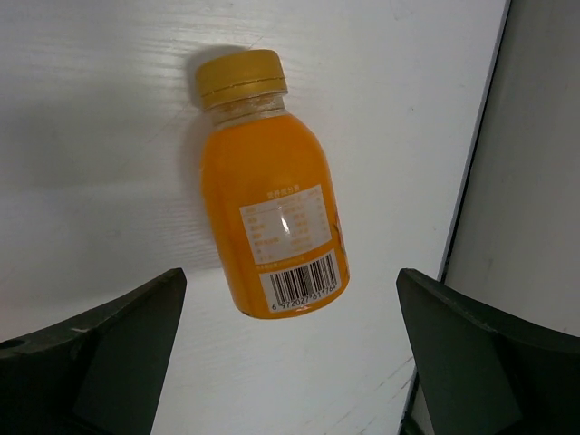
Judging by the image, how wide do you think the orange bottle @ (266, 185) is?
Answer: 5.7 cm
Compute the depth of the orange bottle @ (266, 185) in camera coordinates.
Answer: 14.8 cm
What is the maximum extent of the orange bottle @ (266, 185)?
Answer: 11.7 cm
